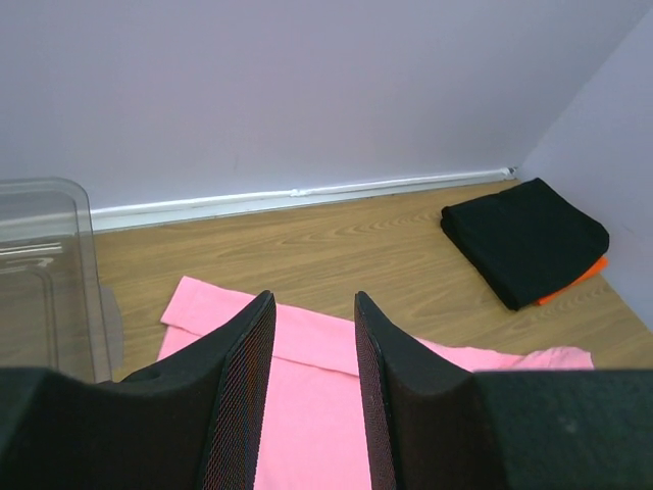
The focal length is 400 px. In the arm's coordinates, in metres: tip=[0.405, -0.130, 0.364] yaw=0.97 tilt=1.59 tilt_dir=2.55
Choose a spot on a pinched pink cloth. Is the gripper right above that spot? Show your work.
Pinched pink cloth: pixel (313, 449)
Spot straight below the gripper: (239, 479)
Gap right in the picture ≈ 0.079 m
Gap up in the picture ≈ 0.033 m
Picture right, in the arm's axes = (cos(yaw), sin(yaw)) = (cos(0.97), sin(0.97)) = (0.565, 0.825)
Picture up, in the arm's axes = (-sin(yaw), cos(yaw)) = (-0.825, 0.565)
Move = gap right * picture right + gap up * picture up = 0.079 * (0.565, 0.825) + 0.033 * (-0.825, 0.565) = (0.017, 0.084) m
Goal = tip + move = (0.405, -0.130) + (0.017, 0.084) = (0.422, -0.046) m
Distance to move = sqrt(0.017^2 + 0.084^2) = 0.086 m
Lined up (within 0.02 m)? 0.086 >= 0.02, so no
